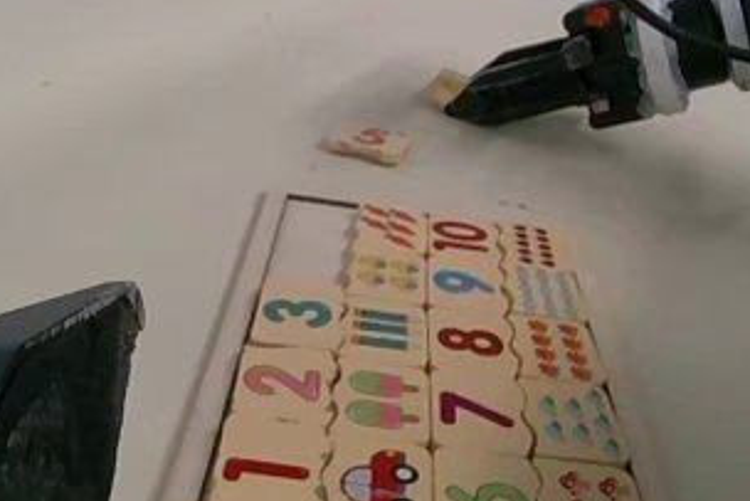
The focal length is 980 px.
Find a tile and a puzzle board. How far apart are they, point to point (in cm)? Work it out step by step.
Tile: at (487, 492), depth ≈ 24.8 cm
Puzzle board: at (410, 420), depth ≈ 27.0 cm
Offset across the image ≈ 2.3 cm
Depth offset = 27.0 − 24.8 = 2.2 cm
Total distance = √(offset across the image² + depth offset²) = √(2.3² + 2.2²) = 3.2 cm
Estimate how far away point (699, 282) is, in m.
0.383
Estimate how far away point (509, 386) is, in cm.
29.2
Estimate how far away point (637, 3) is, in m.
0.448
